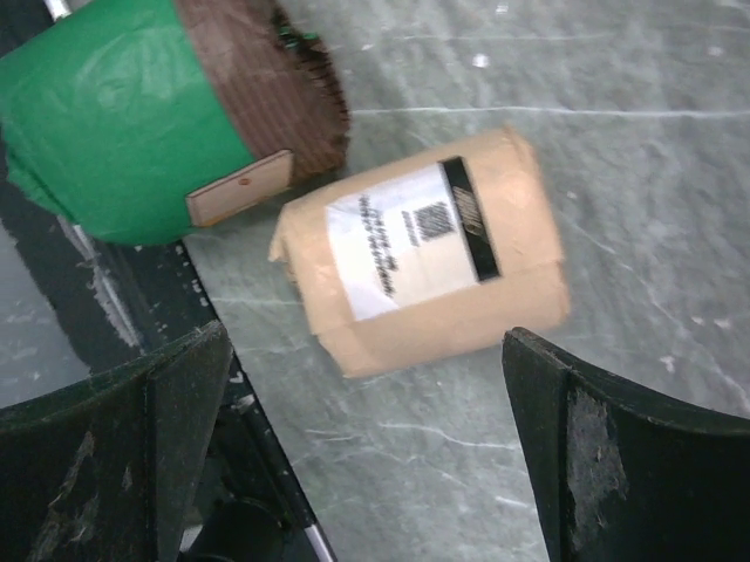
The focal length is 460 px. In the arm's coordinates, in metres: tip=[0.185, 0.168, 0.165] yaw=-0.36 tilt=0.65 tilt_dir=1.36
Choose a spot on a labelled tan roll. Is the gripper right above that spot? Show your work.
Labelled tan roll: pixel (422, 251)
Spot straight below the gripper: (391, 284)
Gap right in the image ≈ 0.013 m
Gap up in the image ≈ 0.016 m
Image right, in the arm's axes = (cos(yaw), sin(yaw)) = (cos(-0.36), sin(-0.36)) = (0.936, -0.352)
Image up, in the arm's axes = (-sin(yaw), cos(yaw)) = (0.352, 0.936)
Move = gap right × image right + gap up × image up = 0.013 × (0.936, -0.352) + 0.016 × (0.352, 0.936) = (0.018, 0.010) m
Target = tip + move = (0.185, 0.168) + (0.018, 0.010) = (0.203, 0.178) m
Distance to move = √(0.018² + 0.010²) = 0.021 m
Lined up (within 0.02 m)? 0.021 ≥ 0.02, so no
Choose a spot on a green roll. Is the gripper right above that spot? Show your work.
Green roll: pixel (130, 117)
Spot straight below the gripper: (391, 284)
Gap right in the image ≈ -0.113 m
Gap up in the image ≈ 0.072 m
Image right, in the arm's axes = (cos(yaw), sin(yaw)) = (cos(-0.36), sin(-0.36)) = (0.936, -0.352)
Image up, in the arm's axes = (-sin(yaw), cos(yaw)) = (0.352, 0.936)
Move = gap right × image right + gap up × image up = -0.113 × (0.936, -0.352) + 0.072 × (0.352, 0.936) = (-0.080, 0.107) m
Target = tip + move = (0.185, 0.168) + (-0.080, 0.107) = (0.105, 0.275) m
Distance to move = √((-0.080)² + 0.107²) = 0.134 m
Lined up (within 0.02 m)? 0.134 ≥ 0.02, so no
